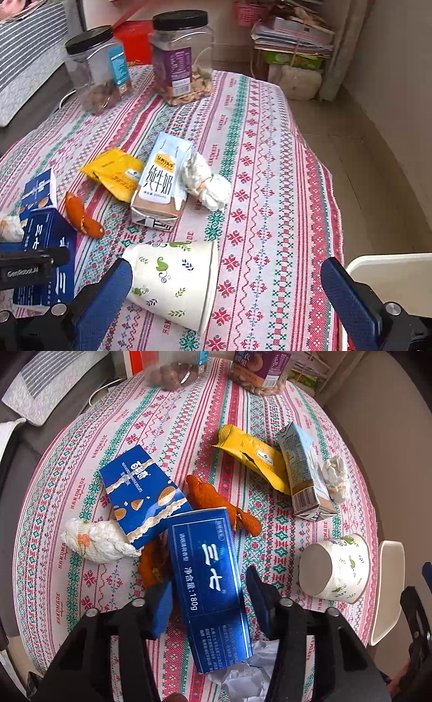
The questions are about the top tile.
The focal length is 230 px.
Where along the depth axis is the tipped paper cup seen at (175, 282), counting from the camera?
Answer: 0.163 meters
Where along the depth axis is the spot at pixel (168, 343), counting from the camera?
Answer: 0.169 meters
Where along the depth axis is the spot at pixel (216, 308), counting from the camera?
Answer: 0.192 meters
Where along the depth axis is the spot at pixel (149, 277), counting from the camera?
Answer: 0.166 meters
